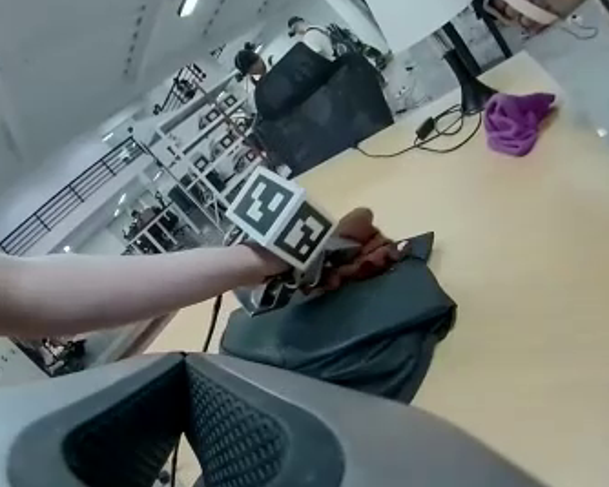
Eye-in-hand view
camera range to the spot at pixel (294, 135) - 1.14 m
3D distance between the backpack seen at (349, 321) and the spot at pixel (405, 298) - 0.06 m
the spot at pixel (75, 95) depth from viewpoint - 2.19 m
